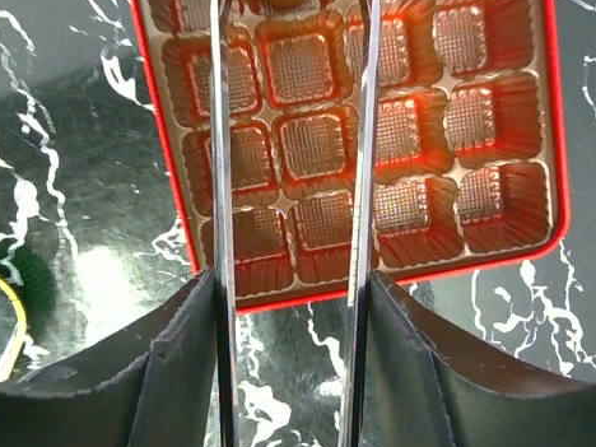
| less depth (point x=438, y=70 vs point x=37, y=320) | point x=438, y=70 |
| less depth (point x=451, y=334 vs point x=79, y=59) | point x=451, y=334 |
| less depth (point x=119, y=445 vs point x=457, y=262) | point x=119, y=445 |
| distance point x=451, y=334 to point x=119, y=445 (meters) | 0.060 |
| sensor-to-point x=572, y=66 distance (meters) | 0.280 |
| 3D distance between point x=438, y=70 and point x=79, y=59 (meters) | 0.191 |
